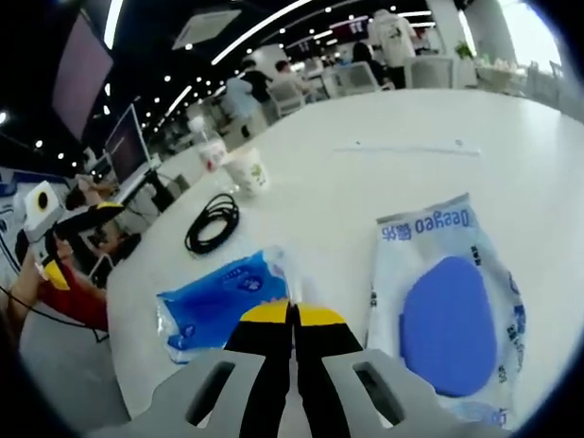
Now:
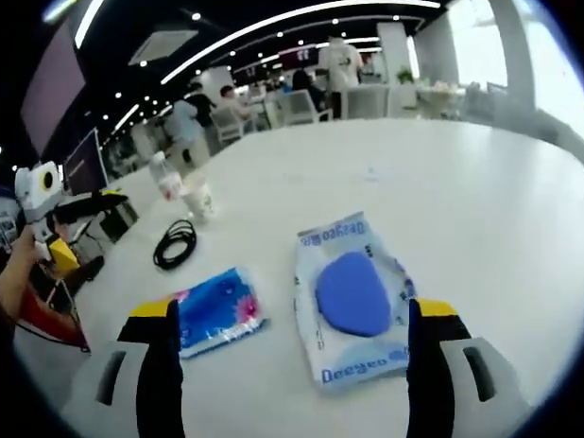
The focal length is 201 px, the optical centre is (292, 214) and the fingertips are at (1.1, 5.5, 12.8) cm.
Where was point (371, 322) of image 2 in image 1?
[471, 376]
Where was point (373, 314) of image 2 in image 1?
[475, 363]
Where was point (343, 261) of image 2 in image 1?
[443, 270]
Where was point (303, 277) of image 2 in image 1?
[384, 292]
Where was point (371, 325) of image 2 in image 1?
[469, 382]
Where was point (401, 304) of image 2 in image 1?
[507, 346]
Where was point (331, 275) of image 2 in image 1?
[424, 292]
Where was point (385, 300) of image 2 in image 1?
[492, 338]
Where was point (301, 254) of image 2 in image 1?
[383, 252]
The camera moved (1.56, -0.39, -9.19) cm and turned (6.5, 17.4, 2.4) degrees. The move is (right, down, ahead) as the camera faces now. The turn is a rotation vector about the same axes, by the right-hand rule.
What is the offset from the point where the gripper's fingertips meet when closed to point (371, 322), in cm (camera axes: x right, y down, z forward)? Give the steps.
Same point in image 1: (471, 376)
Lens distortion: too large to triangulate
Depth by eye ≈ 16.1 cm
Right of the camera ≈ 7.6 cm
Down from the camera ≈ 10.3 cm
From the fingertips = (right, down, depth) - fingertips = (7.6, 10.3, 16.1) - (1.1, 5.5, 12.8) = (6.5, 4.8, 3.3) cm
Between the fingers? no
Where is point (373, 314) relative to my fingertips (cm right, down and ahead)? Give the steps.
Same point in image 1: (475, 363)
Lens distortion: too large to triangulate
Depth by eye ≈ 16.7 cm
Right of the camera ≈ 8.0 cm
Down from the camera ≈ 9.8 cm
From the fingertips = (right, down, depth) - fingertips = (8.0, 9.8, 16.7) - (1.1, 5.5, 12.8) = (6.9, 4.3, 3.9) cm
Between the fingers? no
